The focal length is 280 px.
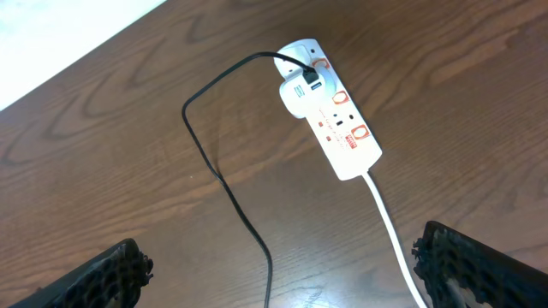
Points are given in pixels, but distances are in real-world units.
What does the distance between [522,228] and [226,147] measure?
0.394 m

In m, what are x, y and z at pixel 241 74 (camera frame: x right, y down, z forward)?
(-0.047, -0.123, 0.437)

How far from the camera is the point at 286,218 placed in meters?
0.396

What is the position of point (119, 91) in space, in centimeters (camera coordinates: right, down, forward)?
(-26.9, -10.7, 49.0)

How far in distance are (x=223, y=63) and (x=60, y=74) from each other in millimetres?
339

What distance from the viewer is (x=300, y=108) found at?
35.3cm

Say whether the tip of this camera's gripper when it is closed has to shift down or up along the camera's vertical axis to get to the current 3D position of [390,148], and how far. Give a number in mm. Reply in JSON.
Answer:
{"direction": "up", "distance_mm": 40}

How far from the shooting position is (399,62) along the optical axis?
15.04 inches

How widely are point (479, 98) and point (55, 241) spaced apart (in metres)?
0.703

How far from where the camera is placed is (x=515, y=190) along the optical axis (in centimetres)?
33.4

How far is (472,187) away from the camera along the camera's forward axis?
0.345m

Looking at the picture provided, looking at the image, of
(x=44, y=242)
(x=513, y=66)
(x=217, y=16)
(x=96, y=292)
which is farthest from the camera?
(x=44, y=242)

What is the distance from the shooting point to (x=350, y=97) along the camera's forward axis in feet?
1.230

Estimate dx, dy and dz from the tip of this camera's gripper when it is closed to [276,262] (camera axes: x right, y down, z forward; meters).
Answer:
(0.008, 0.120, 0.298)

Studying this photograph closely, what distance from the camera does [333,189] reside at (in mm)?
385

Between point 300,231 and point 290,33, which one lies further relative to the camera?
point 290,33

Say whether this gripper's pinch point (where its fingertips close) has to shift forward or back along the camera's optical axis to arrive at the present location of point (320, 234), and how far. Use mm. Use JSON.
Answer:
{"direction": "forward", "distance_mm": 287}

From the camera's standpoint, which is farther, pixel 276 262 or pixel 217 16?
pixel 217 16

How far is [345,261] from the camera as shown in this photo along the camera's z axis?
1.217 ft

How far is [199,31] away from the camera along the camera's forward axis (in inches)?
18.27

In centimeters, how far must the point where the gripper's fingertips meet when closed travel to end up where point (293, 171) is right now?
30.7

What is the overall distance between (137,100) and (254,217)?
288 mm

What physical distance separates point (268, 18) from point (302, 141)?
0.672 ft

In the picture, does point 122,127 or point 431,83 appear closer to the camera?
point 431,83

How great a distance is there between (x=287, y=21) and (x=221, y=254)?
36.8 cm

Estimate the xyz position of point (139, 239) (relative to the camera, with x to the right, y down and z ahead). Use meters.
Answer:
(-0.213, 0.141, 0.448)

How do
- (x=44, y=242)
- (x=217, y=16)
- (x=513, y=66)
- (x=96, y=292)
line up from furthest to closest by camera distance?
1. (x=44, y=242)
2. (x=217, y=16)
3. (x=513, y=66)
4. (x=96, y=292)
